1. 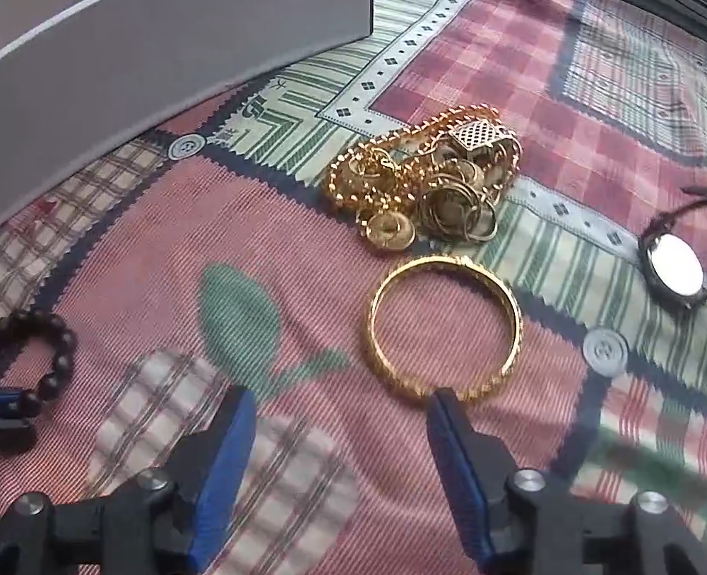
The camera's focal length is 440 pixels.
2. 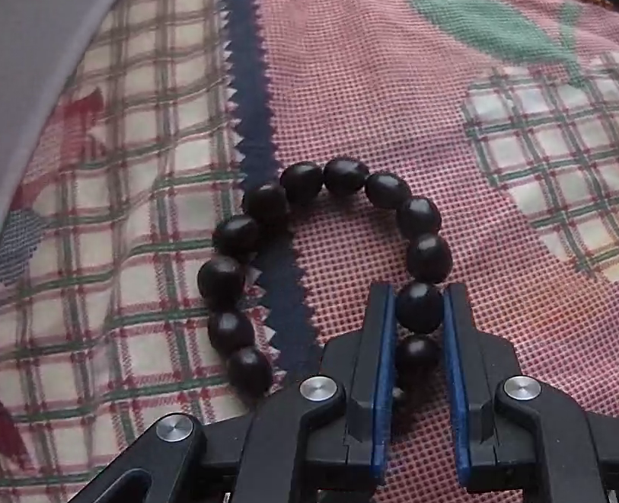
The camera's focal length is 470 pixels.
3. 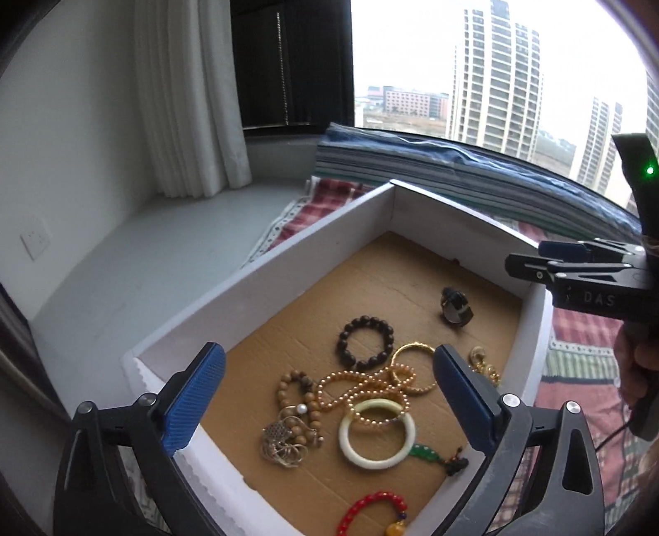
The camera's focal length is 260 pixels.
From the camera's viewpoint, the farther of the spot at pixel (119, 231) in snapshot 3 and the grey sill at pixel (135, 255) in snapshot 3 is the spot at pixel (119, 231) in snapshot 3.
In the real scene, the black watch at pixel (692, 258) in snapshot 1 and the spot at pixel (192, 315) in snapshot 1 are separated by 257 millimeters, point to point.
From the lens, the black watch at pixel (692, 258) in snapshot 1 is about 182 millimeters away.
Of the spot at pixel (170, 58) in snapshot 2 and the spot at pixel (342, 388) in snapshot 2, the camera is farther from the spot at pixel (170, 58) in snapshot 2.
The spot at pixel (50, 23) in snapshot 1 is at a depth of 150 millimeters.
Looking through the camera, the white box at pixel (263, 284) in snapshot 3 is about 292 millimeters away.
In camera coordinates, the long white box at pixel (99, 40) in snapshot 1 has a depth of 175 millimeters.
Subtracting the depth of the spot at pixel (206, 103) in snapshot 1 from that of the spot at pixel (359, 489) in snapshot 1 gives -104 millimeters.
